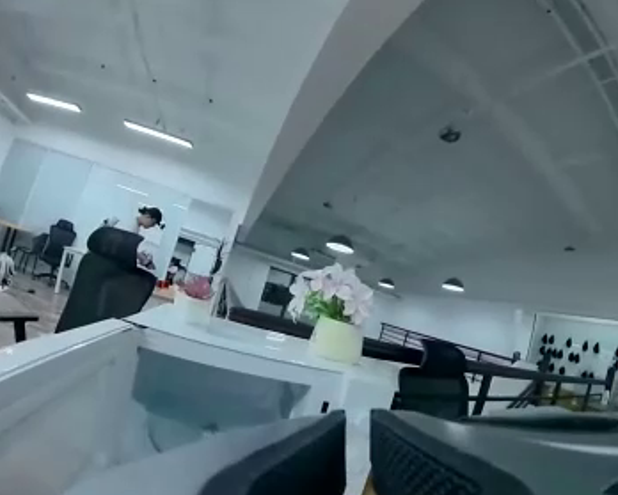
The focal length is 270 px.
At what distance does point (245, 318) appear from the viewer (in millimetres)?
874

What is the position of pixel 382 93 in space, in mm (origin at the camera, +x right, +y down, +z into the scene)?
(586, -1333, 2091)

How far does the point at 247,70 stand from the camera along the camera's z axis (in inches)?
98.51

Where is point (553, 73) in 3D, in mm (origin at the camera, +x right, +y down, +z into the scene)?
(1653, -1319, 1280)

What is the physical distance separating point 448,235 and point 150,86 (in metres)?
4.682

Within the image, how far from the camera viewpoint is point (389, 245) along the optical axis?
4.949m

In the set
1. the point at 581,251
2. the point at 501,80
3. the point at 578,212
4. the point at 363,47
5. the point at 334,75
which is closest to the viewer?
the point at 363,47

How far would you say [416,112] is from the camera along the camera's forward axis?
2.144 m

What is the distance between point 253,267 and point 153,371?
6.084m

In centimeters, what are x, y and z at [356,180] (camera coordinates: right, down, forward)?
(59.6, -88.9, 342.9)

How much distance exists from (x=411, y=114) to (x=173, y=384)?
8.286 feet

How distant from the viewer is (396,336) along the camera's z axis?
5.769 meters

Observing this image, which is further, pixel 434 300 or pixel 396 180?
pixel 434 300

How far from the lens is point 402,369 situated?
36.85 inches

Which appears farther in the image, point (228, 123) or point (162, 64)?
point (228, 123)

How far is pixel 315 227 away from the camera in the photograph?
5.366 metres

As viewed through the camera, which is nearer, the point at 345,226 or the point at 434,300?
the point at 345,226

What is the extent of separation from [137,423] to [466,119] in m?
2.709

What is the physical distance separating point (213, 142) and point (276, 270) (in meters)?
3.598

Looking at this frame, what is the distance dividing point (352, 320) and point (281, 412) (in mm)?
265

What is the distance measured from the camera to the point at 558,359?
396.9cm

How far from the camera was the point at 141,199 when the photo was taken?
4.376m

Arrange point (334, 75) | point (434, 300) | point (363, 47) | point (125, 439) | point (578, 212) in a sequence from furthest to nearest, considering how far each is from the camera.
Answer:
point (434, 300) > point (578, 212) > point (334, 75) > point (363, 47) > point (125, 439)
